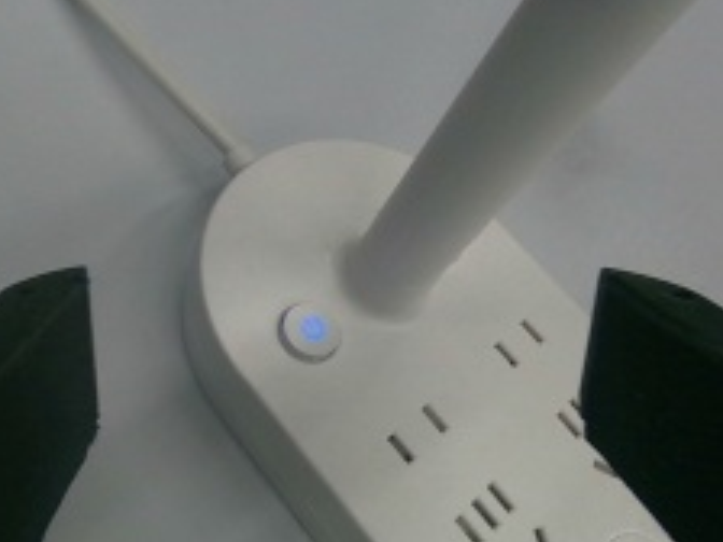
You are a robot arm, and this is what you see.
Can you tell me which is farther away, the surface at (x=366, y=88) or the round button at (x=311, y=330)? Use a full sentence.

Between the surface at (x=366, y=88) and the round button at (x=311, y=330), the object deeper in the scene is the surface at (x=366, y=88).

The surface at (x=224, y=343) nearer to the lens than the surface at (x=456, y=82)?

Yes

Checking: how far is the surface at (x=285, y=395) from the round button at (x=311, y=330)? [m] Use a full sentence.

As the crow flies, the surface at (x=285, y=395) to the round button at (x=311, y=330) is 0.018 metres.

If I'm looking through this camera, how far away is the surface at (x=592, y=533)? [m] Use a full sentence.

The surface at (x=592, y=533) has a depth from the camera of 0.180 metres.

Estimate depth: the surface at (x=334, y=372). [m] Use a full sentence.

The estimated depth of the surface at (x=334, y=372) from the camera is 0.176 metres.

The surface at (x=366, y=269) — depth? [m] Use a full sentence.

In this image, the depth of the surface at (x=366, y=269) is roughly 0.179 metres.

